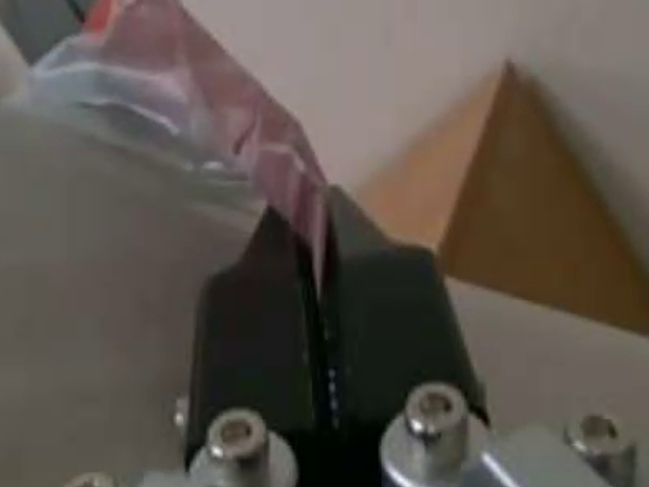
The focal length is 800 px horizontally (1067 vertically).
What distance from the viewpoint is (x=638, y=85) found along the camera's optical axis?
56.8cm

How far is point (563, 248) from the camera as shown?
1.748 feet

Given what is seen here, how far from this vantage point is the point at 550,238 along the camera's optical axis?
1.711 feet

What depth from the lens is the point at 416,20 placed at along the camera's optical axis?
61.3 cm

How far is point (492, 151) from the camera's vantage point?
0.503m

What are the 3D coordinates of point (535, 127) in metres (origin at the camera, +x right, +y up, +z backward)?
(0.146, 0.061, -0.568)

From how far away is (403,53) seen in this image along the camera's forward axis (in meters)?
0.628

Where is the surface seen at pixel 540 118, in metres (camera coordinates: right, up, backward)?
(0.153, 0.068, -0.579)

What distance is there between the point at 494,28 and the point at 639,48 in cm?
9.9

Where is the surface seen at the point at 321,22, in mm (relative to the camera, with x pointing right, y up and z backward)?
(-3, 135, -646)

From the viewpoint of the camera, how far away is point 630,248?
24.05 inches

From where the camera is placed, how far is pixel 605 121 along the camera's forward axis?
0.588m

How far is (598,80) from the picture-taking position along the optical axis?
0.578 meters
